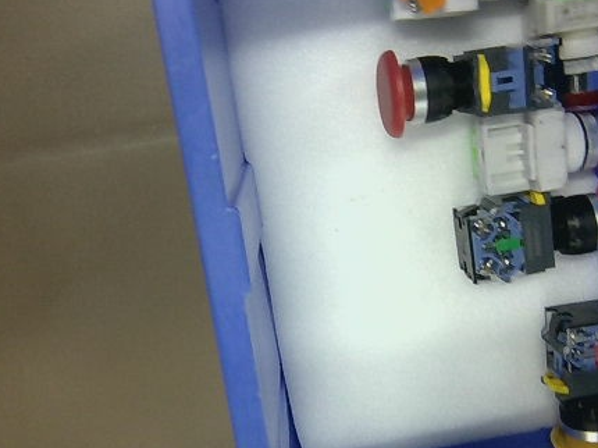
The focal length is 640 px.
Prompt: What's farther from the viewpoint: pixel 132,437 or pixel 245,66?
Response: pixel 132,437

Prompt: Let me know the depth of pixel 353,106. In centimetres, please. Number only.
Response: 31.7

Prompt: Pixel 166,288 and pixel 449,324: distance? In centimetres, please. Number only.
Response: 15.5

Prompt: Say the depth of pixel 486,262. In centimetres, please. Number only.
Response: 29.6

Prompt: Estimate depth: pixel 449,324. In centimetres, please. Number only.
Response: 34.1

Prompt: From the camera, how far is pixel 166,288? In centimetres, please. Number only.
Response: 35.5

